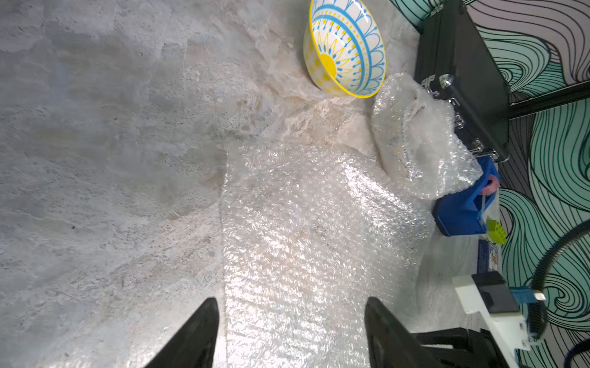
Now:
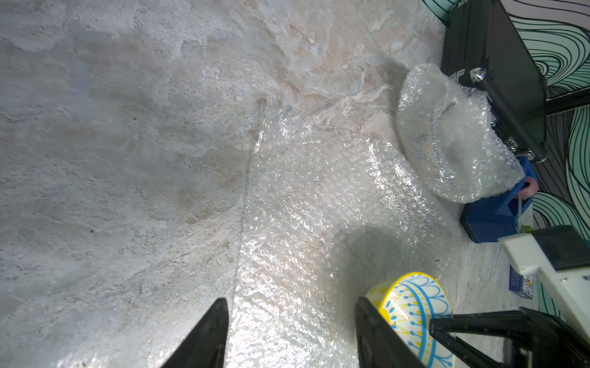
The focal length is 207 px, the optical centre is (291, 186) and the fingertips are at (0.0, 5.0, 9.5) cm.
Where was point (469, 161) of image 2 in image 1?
[436, 161]
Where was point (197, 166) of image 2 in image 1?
[178, 165]
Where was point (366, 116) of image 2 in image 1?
[343, 118]
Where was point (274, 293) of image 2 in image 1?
[256, 286]
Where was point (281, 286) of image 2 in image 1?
[263, 279]
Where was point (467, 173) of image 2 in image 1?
[433, 172]
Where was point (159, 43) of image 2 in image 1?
[139, 45]
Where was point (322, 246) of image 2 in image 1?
[301, 242]
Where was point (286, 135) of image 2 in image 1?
[265, 136]
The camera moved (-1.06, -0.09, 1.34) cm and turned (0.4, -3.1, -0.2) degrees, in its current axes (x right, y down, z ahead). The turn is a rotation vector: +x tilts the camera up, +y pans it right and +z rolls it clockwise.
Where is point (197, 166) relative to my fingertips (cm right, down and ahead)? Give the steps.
Match in image 1: (178, 165)
Lens distortion: small
Corrected for the turn = (178, 165) rotated by (-0.4, 3.1, 0.2) degrees = (192, 167)
Shift in x = 192 - 197 = -5 px, too small to triangulate
Depth by eye: about 17.9 cm
Right of the camera = (x - centre x) * depth / focal length = (197 - 291) * 17.9 / 207 = -8.1 cm
Down from the camera = (y - centre y) * depth / focal length = (166 - 186) * 17.9 / 207 = -1.7 cm
From the fingertips = (right, down, depth) - fingertips = (-8.1, -1.7, 17.9) - (0.0, 5.0, 9.5) = (-8.1, -6.7, 8.4) cm
Between the fingers? no
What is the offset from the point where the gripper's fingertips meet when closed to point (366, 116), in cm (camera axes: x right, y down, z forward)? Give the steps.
Match in image 1: (343, 118)
Lens distortion: small
Corrected for the turn = (343, 118) rotated by (-0.4, 3.1, 0.2) degrees = (355, 119)
Shift in x = 355 - 366 = -11 px
Pixels from centre = 355 - 291 = 64 px
Depth = (focal length * move right - pixels from centre * move ahead) / shift = (207 * (-1.06) - 64 * 1.34) / (-11) = (-219.42 - 85.76) / (-11) = -305.18 / (-11) = 27.7 cm
Right of the camera: about 10.0 cm
Down from the camera: about -8.7 cm
From the fingertips = (right, down, depth) - fingertips = (10.0, -8.7, 27.7) - (0.0, 5.0, 9.5) = (10.0, -13.7, 18.2) cm
Between the fingers? no
